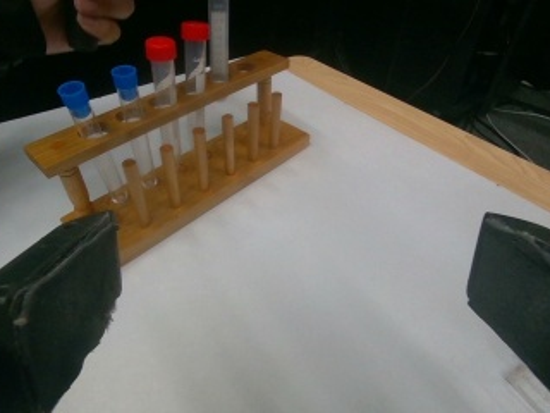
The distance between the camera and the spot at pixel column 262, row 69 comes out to 0.339 m.
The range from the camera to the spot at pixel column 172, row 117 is 0.285 m.
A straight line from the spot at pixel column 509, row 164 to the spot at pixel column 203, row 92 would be 0.340 m long.
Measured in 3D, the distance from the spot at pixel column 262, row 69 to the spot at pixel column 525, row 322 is 0.308 m.
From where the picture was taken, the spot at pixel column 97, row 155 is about 0.250 m away.
